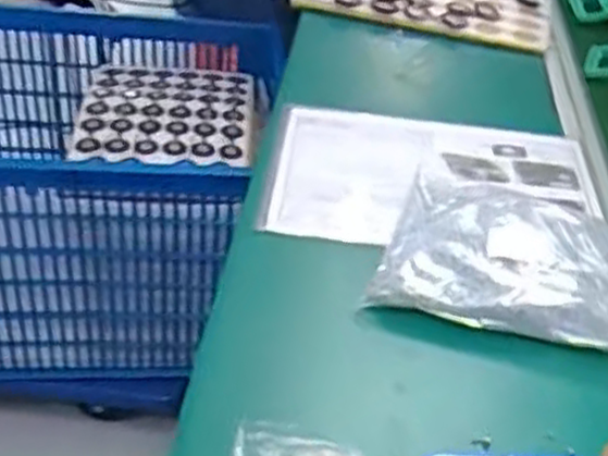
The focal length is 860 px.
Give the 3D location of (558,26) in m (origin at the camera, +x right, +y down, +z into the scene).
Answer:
(0.332, -0.264, 1.094)

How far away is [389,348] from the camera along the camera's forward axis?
614 mm

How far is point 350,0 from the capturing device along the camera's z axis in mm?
1083

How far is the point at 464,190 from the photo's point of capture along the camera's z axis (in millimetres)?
710

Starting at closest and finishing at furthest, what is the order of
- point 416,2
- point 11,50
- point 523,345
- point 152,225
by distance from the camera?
point 523,345 < point 416,2 < point 152,225 < point 11,50

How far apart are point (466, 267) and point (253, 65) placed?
1005 mm

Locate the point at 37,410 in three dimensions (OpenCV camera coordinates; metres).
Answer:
(-0.438, 0.303, 1.483)

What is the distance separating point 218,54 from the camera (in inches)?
58.74

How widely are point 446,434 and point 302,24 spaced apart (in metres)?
0.622

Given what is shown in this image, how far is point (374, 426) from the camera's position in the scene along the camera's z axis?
1.881 feet

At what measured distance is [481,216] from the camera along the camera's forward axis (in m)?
0.665

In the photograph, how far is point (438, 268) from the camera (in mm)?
638

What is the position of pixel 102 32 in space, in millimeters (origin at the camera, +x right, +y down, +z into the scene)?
(-329, -324, 1473)

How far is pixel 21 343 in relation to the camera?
4.207ft

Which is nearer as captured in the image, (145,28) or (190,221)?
(190,221)

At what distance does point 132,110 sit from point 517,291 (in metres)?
0.819

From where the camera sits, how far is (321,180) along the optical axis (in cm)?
76.5

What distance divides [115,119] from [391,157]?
58.7 cm

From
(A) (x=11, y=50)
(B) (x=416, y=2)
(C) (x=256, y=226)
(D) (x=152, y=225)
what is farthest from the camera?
(A) (x=11, y=50)

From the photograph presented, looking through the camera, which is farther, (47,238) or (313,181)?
(47,238)

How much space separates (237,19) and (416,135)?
770 mm

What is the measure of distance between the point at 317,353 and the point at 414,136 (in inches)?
11.87

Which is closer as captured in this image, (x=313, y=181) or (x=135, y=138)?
(x=313, y=181)
